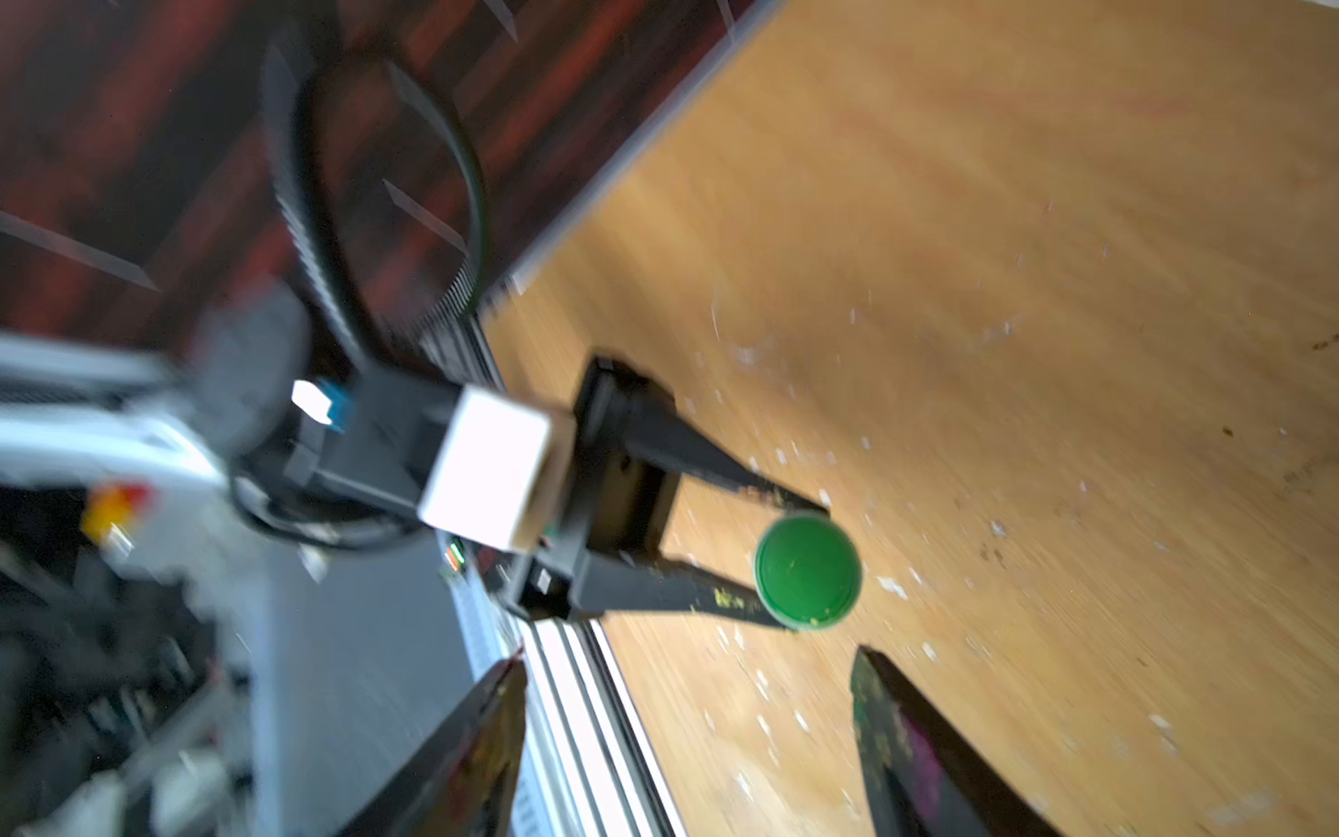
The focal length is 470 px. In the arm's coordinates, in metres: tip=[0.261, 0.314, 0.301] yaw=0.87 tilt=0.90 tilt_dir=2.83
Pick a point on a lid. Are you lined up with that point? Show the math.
Lid: pixel (806, 570)
Going straight down, the gripper lands at: (853, 622)
Offset right in the picture ≈ 0.017 m, ignoring height (the point only appears left of the landing spot because of the viewpoint)
Offset up in the picture ≈ 0.022 m
Picture right, in the arm's axes = (cos(yaw), sin(yaw)) = (cos(0.87), sin(0.87)) = (0.645, 0.764)
Picture up, in the arm's axes = (-sin(yaw), cos(yaw)) = (-0.764, 0.645)
Move = offset right · picture right + offset up · picture up = 0.017 · (0.645, 0.764) + 0.022 · (-0.764, 0.645) = (-0.006, 0.027) m
Goal = tip + move = (0.261, 0.314) + (-0.006, 0.027) = (0.255, 0.341) m
Distance to move = √((-0.006)² + 0.027²) = 0.028 m
Lined up (within 0.02 m)? 0.028 ≥ 0.02, so no
